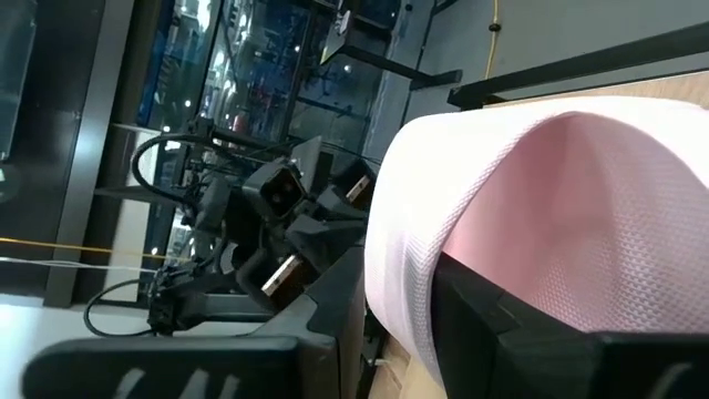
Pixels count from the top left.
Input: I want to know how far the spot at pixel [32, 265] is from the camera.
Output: 3.03 m.
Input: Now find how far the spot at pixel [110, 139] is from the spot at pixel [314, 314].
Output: 3.76 m.
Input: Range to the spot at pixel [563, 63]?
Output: 0.19 m.
